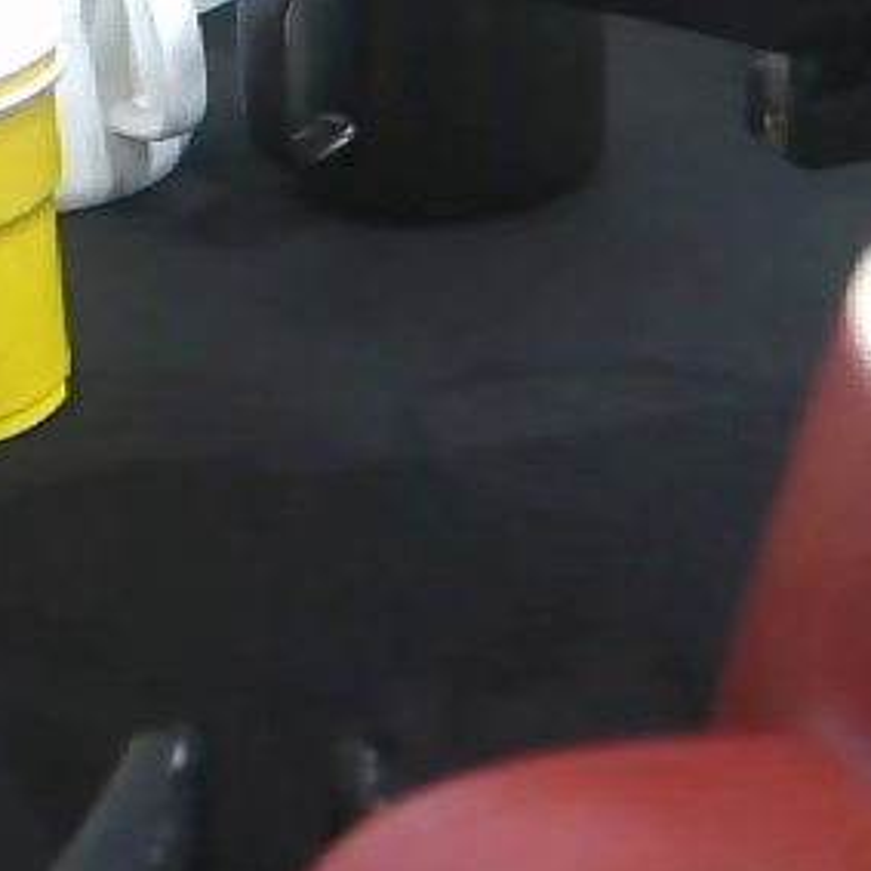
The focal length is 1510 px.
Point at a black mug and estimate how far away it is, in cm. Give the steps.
Position in the image: (410, 103)
Edge pixels: (247, 101), (604, 101)
Size in the image = 604 − 247 = 357 px
True size ≈ 9.8 cm
Distance = focal length × true size / size in the image = 1510 × 9.8 / 357 = 41.5 cm
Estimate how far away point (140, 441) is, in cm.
32.4
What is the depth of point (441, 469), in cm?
30.1
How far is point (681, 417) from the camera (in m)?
0.308
